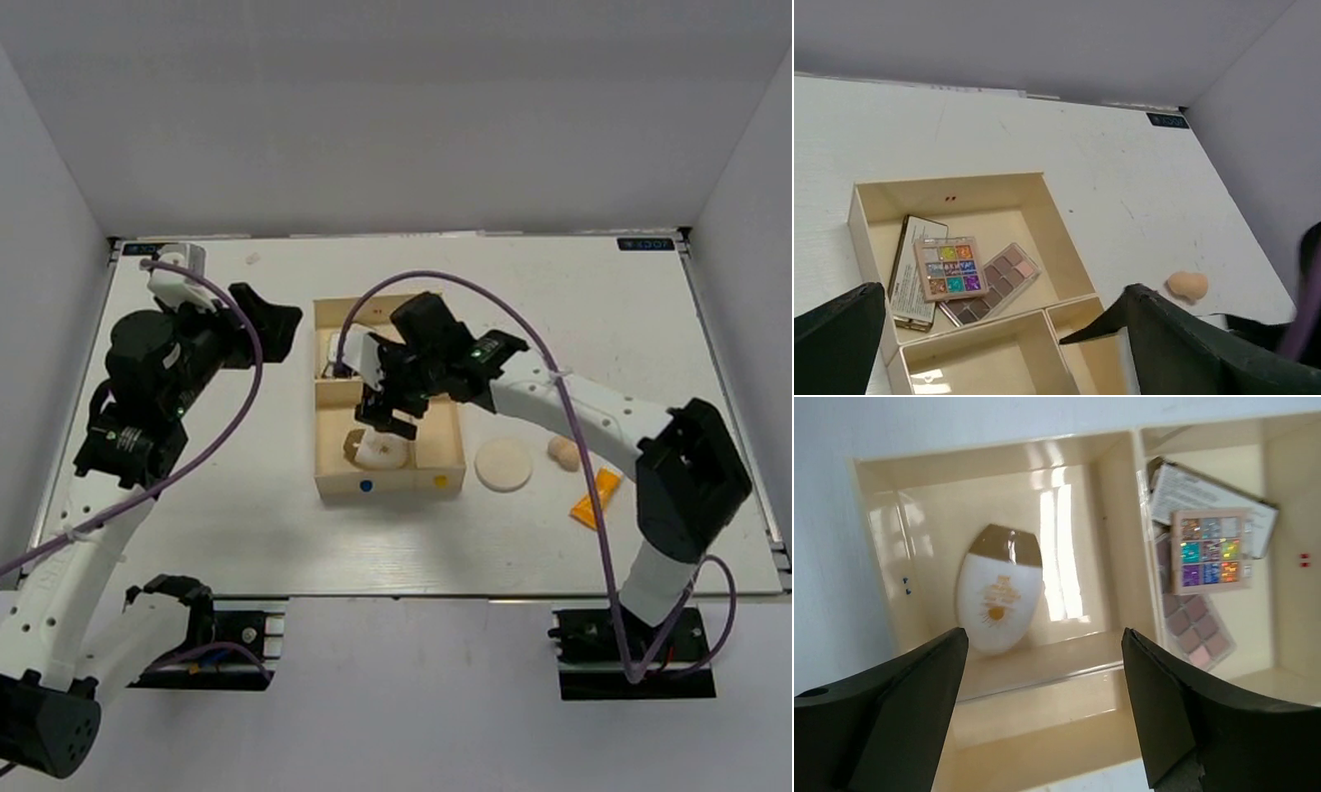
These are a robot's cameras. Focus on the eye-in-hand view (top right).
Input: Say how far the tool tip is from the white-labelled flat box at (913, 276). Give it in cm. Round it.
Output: 33 cm
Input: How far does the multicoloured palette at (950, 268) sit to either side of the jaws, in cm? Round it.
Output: 7 cm left
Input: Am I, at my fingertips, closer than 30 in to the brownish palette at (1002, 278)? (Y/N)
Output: Y
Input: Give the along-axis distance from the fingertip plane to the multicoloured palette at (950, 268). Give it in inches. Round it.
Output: 8 in
